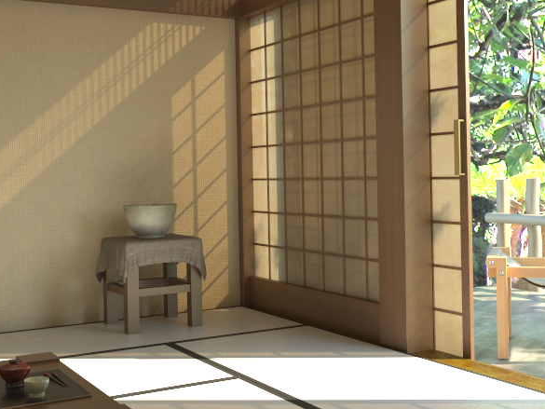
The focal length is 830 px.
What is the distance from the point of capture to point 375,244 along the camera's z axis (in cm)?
502

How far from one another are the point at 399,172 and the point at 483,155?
20.1 ft

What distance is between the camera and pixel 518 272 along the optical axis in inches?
191

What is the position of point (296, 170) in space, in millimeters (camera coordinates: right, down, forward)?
(172, -244, 5832)

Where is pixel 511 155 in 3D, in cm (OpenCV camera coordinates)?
(302, -62, 1025)

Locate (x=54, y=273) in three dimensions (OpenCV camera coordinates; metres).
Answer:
(-1.50, 0.47, 5.81)

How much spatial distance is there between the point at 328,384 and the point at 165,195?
2606 mm

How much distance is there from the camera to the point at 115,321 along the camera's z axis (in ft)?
19.0

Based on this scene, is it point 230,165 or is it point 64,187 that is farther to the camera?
point 230,165

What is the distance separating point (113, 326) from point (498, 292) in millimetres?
2577

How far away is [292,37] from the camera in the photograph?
228 inches

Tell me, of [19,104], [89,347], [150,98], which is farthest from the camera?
[150,98]

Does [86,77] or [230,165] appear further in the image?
[230,165]

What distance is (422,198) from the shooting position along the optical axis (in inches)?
184

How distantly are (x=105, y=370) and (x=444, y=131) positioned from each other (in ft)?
7.36

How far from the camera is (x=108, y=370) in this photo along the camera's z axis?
4.42 meters

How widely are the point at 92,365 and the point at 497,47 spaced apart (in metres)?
7.44

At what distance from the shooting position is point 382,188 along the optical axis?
4.78 m

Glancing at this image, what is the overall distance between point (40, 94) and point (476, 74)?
6.34 m

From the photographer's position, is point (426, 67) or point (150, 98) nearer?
point (426, 67)

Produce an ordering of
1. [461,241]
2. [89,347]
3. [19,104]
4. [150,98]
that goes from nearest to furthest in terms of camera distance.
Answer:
[461,241], [89,347], [19,104], [150,98]

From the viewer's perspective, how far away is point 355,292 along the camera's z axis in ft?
17.2

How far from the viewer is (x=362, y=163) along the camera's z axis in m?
5.11
